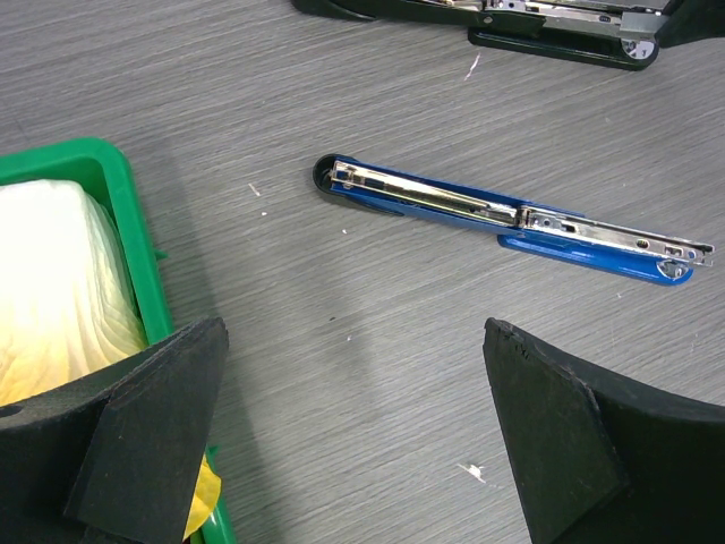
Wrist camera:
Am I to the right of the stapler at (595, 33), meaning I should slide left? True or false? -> False
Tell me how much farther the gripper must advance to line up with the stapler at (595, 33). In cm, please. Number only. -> 25.8
